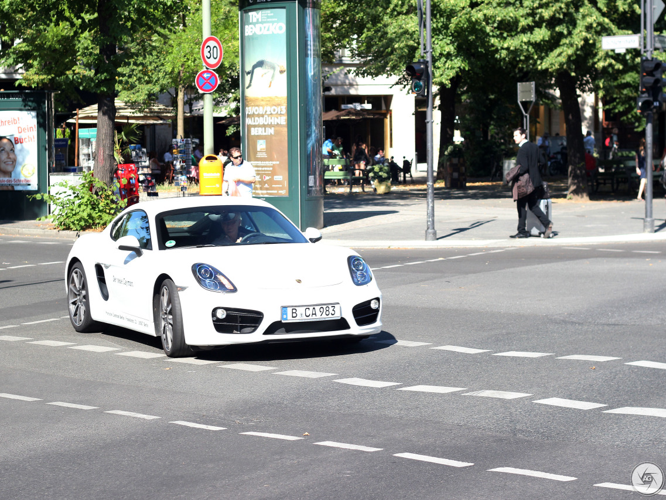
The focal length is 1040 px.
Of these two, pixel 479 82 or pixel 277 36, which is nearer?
pixel 277 36

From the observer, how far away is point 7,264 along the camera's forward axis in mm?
17188

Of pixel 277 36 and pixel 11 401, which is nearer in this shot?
pixel 11 401

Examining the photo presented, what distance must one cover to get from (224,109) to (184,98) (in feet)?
21.1

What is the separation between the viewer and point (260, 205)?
10038 mm

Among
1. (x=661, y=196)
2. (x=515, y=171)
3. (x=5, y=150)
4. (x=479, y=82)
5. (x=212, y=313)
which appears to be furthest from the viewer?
(x=479, y=82)

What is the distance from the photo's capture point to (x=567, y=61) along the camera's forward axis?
1048 inches

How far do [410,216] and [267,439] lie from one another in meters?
19.5

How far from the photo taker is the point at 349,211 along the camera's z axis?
89.0 feet

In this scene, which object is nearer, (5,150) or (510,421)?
(510,421)

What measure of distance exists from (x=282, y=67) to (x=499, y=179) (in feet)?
79.3

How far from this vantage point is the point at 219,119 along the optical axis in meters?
52.5

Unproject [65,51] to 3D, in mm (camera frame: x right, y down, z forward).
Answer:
(-8854, -6563, 34485)

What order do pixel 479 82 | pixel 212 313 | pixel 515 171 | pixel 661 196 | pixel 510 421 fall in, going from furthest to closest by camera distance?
pixel 479 82, pixel 661 196, pixel 515 171, pixel 212 313, pixel 510 421

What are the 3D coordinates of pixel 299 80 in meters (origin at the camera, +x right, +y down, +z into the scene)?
(-0.69, -3.53, 21.57)

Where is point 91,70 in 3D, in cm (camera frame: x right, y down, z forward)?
(-587, -435, 2524)

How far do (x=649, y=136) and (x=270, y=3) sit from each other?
8180 millimetres

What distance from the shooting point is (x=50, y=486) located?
17.1 ft

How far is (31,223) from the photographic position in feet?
84.6

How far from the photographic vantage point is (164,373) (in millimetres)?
8254

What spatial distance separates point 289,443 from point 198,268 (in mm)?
2915

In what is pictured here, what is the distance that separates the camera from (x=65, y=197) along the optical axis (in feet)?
81.3

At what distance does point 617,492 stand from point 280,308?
3913 millimetres
